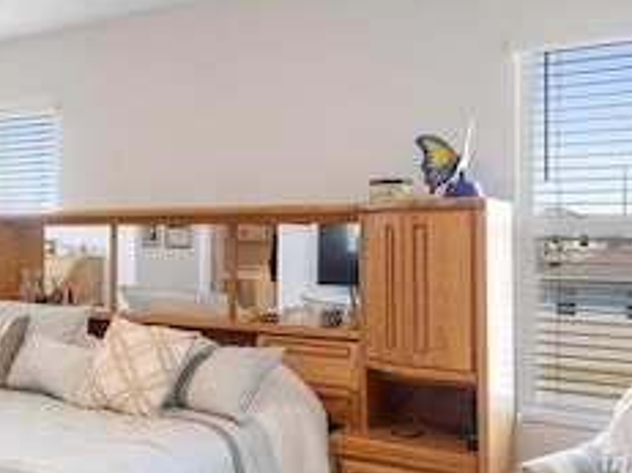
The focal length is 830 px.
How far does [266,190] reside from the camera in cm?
415

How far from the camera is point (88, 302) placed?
4375mm

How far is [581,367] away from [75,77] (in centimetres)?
298

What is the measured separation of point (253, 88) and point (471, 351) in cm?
169

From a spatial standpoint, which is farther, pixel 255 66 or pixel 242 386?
pixel 255 66

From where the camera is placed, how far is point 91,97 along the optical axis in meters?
4.63

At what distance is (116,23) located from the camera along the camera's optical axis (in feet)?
14.9

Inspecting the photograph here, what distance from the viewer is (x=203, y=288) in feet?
13.3

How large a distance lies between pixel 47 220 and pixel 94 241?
32 cm

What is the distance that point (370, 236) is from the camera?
353cm

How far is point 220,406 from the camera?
3135 millimetres

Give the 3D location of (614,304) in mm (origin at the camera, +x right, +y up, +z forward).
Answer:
(1100, -269, 3620)

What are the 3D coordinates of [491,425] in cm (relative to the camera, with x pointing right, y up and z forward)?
(61, -71, 335)

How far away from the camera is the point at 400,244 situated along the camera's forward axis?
136 inches

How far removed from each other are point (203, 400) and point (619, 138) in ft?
6.24

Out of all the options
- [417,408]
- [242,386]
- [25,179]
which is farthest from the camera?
[25,179]

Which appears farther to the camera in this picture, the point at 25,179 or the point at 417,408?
the point at 25,179

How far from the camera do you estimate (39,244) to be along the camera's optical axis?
4.68 meters

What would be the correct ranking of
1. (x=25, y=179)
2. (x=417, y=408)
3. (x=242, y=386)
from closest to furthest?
1. (x=242, y=386)
2. (x=417, y=408)
3. (x=25, y=179)

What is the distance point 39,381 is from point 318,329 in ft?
4.03

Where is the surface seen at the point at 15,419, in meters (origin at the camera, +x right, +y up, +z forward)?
(-1.11, -0.68, 2.91)

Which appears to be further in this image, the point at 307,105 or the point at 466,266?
the point at 307,105

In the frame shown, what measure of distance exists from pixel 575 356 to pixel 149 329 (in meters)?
1.70
